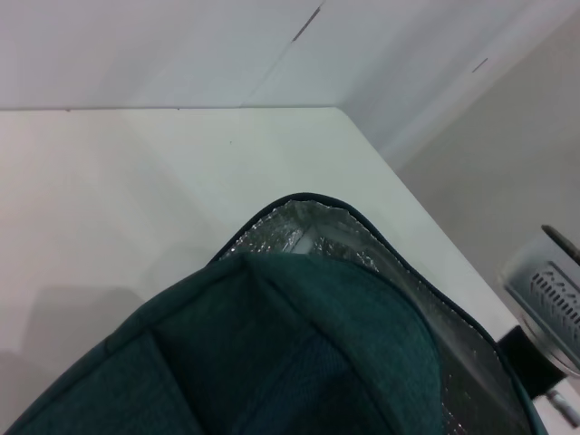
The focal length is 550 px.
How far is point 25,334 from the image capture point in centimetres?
32.8

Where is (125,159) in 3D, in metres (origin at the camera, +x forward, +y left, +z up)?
(0.481, 0.138, 0.053)

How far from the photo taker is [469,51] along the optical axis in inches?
39.84

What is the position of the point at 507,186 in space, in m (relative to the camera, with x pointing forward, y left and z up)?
(1.434, -0.576, 0.088)

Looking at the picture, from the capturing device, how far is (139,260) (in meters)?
0.419

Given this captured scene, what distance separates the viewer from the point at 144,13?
41.5 centimetres

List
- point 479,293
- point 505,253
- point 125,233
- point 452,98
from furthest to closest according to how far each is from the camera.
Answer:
point 505,253, point 452,98, point 479,293, point 125,233

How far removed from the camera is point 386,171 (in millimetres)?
865

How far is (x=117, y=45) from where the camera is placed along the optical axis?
1.415 feet

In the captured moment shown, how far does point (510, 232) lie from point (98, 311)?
4.287ft

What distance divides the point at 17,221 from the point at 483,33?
0.858m

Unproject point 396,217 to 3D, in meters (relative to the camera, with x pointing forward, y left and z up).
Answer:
(0.782, -0.159, 0.003)

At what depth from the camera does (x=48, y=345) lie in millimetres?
332

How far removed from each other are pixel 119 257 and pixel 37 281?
6.6 cm

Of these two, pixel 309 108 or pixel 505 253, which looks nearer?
pixel 309 108

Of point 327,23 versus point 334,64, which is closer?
point 327,23

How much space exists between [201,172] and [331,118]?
35.8 centimetres

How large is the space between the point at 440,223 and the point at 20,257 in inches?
51.87

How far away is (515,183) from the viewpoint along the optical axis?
142.5 centimetres

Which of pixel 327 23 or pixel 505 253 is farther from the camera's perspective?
pixel 505 253

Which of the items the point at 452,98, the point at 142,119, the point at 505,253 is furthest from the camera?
the point at 505,253

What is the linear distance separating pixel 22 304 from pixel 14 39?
0.567ft

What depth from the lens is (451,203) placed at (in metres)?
1.504
